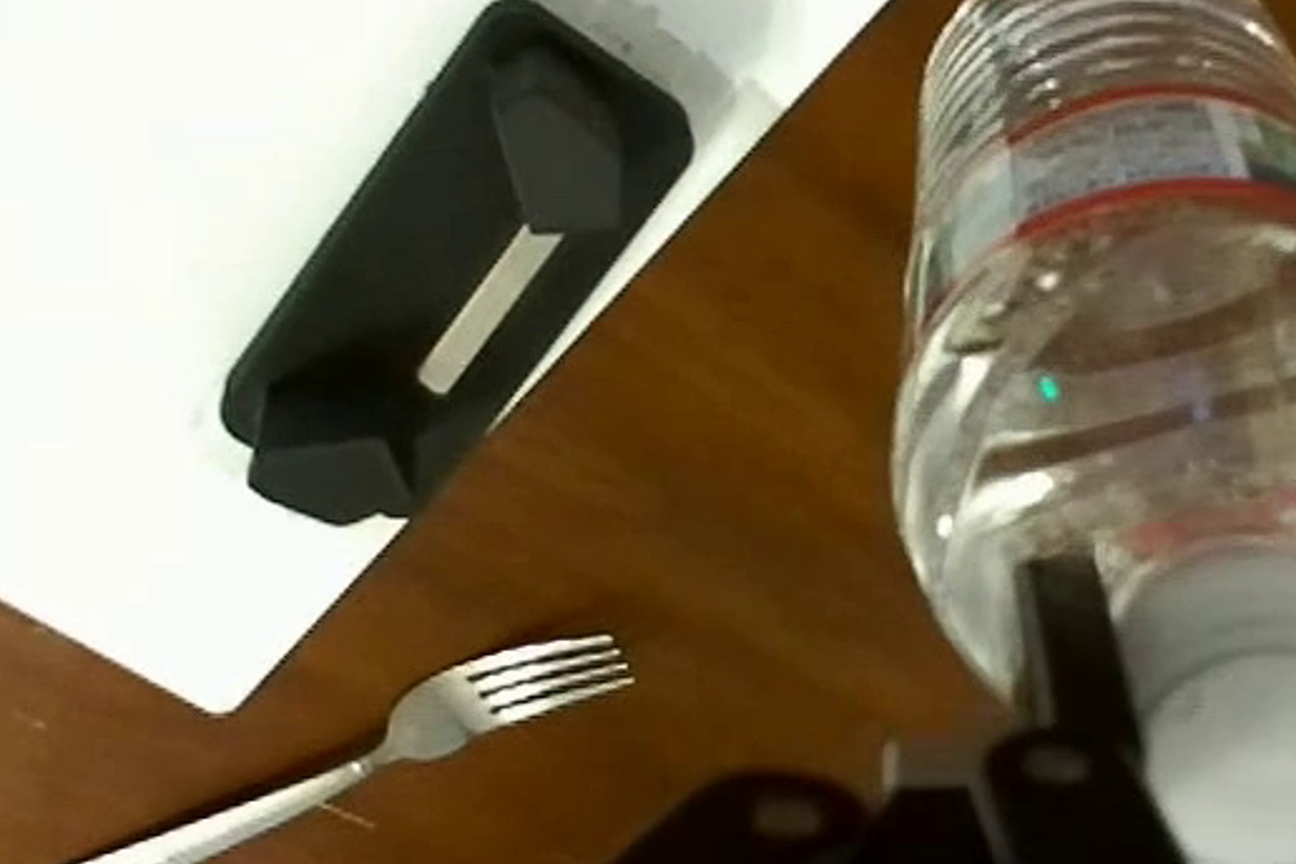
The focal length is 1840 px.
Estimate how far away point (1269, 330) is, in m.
0.192
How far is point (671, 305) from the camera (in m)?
0.503
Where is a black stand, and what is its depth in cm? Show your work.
Location: (423, 224)
Edges: (289, 509), (640, 12)
Apparent size = √((640 − 289)² + (509 − 12)²) = 608 px
True size ≈ 15.0 cm
Distance = focal length × true size / apparent size = 1840 × 15.0 / 608 = 45.4 cm
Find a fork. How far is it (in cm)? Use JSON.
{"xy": [438, 714], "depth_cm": 55.0}
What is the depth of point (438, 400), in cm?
48.2
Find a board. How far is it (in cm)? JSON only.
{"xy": [11, 59], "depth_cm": 43.3}
